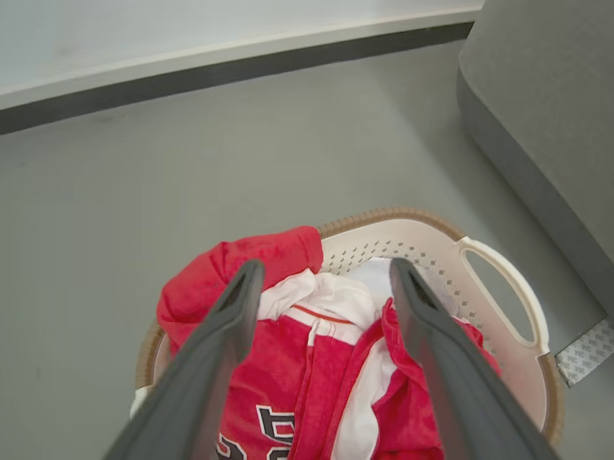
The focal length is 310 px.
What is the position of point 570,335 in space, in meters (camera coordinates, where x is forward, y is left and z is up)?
(0.390, -0.360, -0.143)

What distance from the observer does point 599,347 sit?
0.381m

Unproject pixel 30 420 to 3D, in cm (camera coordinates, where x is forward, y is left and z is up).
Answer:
(31.2, 29.1, -19.9)

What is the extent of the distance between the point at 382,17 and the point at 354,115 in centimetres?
19.4

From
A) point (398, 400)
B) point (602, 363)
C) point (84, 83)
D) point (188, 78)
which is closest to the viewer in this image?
point (398, 400)

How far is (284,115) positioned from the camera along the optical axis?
21.18 inches

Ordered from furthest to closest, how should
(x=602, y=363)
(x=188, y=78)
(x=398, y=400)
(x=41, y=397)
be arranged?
(x=188, y=78)
(x=602, y=363)
(x=41, y=397)
(x=398, y=400)

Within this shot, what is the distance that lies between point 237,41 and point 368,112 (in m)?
0.243

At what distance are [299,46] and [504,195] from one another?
424mm

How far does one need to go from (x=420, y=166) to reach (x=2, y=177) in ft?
2.043

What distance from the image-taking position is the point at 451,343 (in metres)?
0.068

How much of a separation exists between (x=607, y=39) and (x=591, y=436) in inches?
17.48

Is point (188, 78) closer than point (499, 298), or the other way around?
point (499, 298)

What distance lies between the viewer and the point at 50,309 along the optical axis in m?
0.365

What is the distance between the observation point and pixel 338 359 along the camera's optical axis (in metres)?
0.252

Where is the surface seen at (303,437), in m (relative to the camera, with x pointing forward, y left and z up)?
(0.217, 0.002, -0.151)

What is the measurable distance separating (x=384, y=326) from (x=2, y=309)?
1.435 feet

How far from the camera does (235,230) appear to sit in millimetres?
431

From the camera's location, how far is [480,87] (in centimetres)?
42.5

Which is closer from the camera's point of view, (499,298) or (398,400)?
(398,400)

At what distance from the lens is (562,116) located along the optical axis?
33.4 cm

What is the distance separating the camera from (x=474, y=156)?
0.525 meters

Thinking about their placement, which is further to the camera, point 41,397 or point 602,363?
point 602,363
